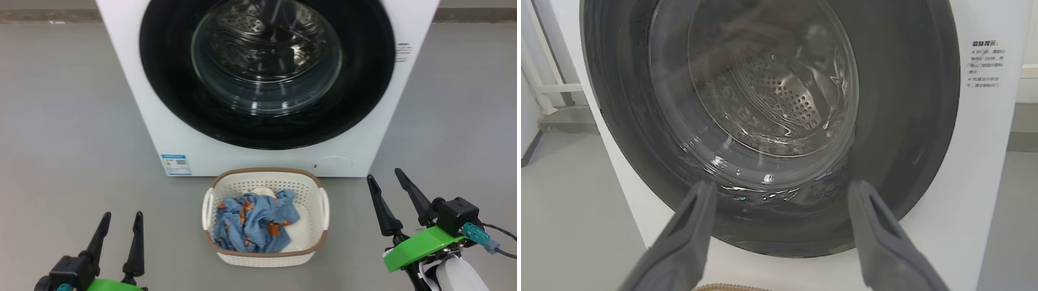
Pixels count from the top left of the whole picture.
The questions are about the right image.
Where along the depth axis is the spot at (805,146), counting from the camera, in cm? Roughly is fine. 45 cm.
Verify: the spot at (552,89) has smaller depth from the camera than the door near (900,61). No.
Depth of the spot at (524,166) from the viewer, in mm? 1327 mm.
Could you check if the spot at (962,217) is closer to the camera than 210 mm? No.
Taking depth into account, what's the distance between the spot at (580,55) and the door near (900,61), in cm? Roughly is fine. 43 cm.
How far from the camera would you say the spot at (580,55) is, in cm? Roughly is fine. 46 cm.
